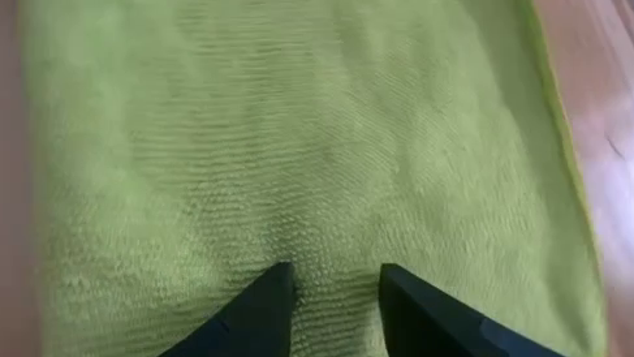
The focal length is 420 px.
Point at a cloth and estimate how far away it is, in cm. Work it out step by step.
Position in the image: (305, 119)
Opposite edges: (38, 207), (582, 207)
Apparent size = 582 − 38 = 544 px
True size ≈ 15.3 cm
Depth = focal length × true size / apparent size = 420 × 15.3 / 544 = 11.8 cm
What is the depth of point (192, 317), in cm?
9.8
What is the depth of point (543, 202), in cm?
13.1
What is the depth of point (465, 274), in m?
0.12
